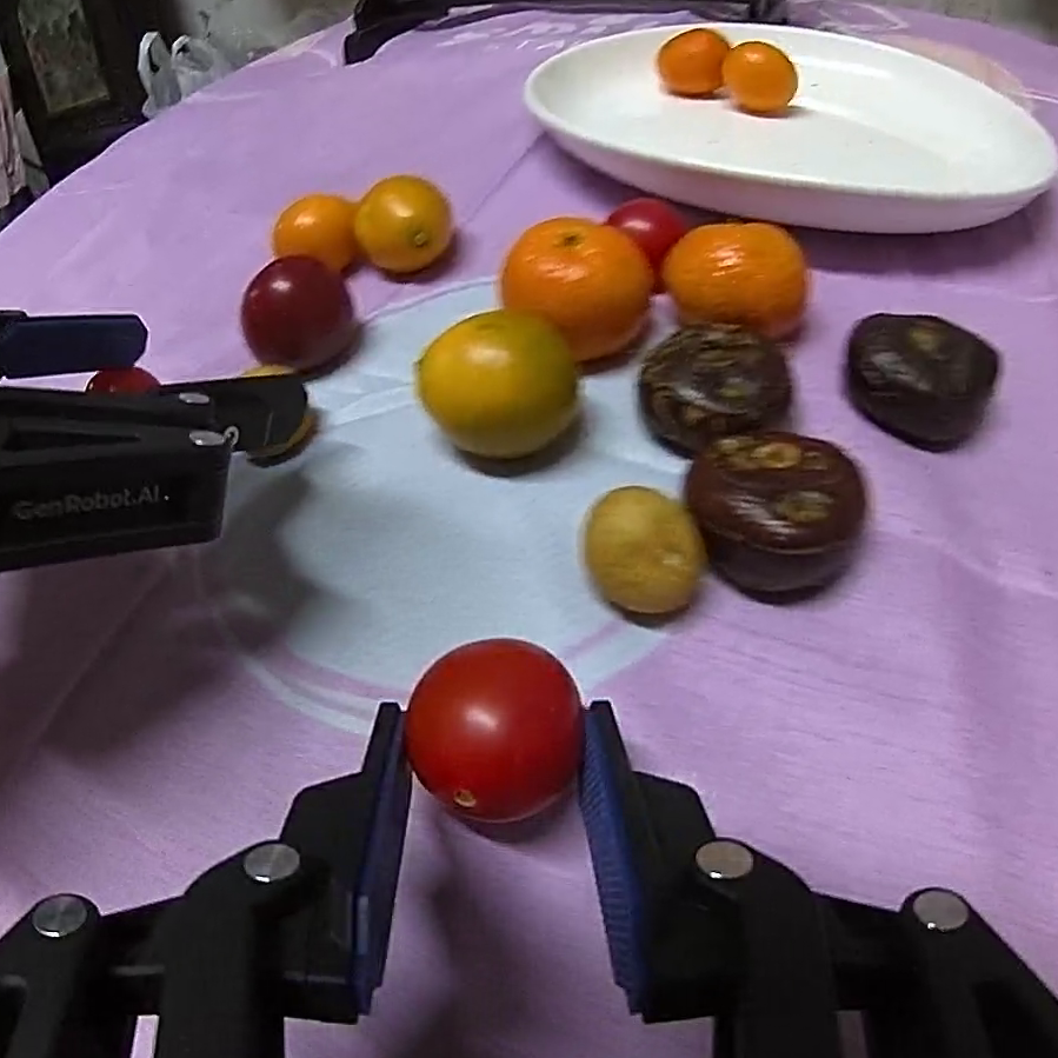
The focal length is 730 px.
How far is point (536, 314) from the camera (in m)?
0.20
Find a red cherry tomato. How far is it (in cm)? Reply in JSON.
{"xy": [494, 729], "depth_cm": 10.2}
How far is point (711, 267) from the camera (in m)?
0.19
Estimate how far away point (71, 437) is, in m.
0.11
